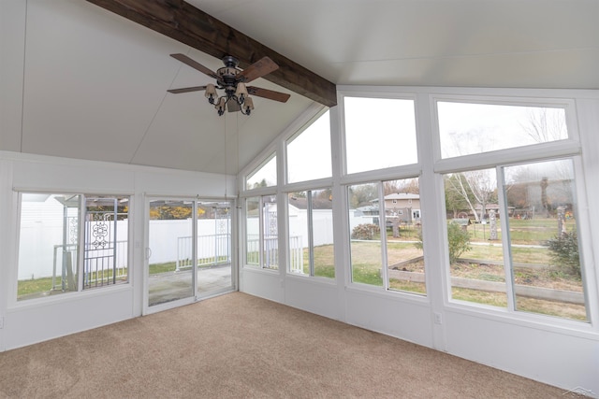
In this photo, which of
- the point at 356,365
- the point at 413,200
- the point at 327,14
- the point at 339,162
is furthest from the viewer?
the point at 339,162

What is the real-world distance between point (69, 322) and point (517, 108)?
633 centimetres

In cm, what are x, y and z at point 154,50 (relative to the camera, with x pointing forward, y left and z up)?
(281, 153, 158)

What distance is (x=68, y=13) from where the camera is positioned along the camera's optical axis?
90.0 inches

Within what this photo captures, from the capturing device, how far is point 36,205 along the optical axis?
12.2 ft

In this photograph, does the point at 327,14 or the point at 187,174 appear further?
the point at 187,174

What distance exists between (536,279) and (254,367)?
10.0 ft

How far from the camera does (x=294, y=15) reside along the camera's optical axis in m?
2.33

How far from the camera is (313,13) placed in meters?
2.26

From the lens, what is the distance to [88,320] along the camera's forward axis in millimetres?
3969

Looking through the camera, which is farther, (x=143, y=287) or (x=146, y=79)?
(x=143, y=287)

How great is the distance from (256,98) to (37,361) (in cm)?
431

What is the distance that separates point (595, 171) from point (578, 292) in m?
1.12

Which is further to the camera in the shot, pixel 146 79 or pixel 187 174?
pixel 187 174

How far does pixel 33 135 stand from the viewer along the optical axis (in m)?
3.35

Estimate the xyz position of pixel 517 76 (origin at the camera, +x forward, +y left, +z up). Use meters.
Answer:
(2.48, -2.04, 1.16)

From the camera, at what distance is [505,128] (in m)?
2.86

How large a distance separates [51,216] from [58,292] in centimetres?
112

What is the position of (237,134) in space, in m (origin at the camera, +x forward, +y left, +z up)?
(4.73, 1.11, 1.17)

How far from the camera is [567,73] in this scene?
220 centimetres

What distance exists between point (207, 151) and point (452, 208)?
408 centimetres

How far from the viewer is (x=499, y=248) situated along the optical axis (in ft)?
9.46

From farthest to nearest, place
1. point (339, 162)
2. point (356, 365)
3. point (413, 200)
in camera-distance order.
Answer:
1. point (339, 162)
2. point (413, 200)
3. point (356, 365)
